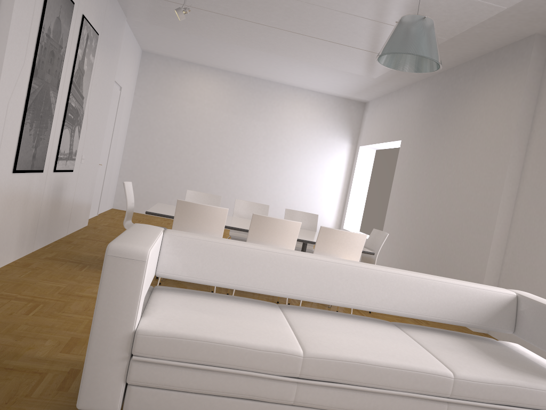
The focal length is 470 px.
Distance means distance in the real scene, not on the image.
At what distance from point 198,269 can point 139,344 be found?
70 centimetres

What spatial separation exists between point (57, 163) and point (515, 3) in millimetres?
4982

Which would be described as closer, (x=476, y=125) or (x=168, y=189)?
(x=476, y=125)

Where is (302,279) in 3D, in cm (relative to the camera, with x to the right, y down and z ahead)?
(17, 49, 277)

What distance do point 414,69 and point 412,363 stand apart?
7.21ft

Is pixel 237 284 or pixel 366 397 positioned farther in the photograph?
pixel 237 284

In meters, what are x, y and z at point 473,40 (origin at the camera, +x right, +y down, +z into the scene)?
(2.54, -1.96, 5.98)

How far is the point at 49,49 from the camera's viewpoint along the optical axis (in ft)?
14.5

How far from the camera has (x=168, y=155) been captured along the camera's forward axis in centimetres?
1052

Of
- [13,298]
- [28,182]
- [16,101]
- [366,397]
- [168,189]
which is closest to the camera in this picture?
[366,397]

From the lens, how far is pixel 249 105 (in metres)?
10.7

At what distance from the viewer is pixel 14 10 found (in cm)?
360

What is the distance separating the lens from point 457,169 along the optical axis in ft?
21.4

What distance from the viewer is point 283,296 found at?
275 cm

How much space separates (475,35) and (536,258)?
2.77m

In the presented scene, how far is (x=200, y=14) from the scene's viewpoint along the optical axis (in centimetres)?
654

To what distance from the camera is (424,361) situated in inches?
91.2

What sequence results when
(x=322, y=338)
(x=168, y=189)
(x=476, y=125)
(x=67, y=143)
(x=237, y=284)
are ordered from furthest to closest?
(x=168, y=189) → (x=476, y=125) → (x=67, y=143) → (x=237, y=284) → (x=322, y=338)

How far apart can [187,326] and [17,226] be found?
3.16 meters

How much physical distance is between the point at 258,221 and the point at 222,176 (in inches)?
253

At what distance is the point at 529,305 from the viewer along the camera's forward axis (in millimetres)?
2896

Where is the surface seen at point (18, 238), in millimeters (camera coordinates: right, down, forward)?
(-2481, 426, 4607)

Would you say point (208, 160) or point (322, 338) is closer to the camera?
point (322, 338)
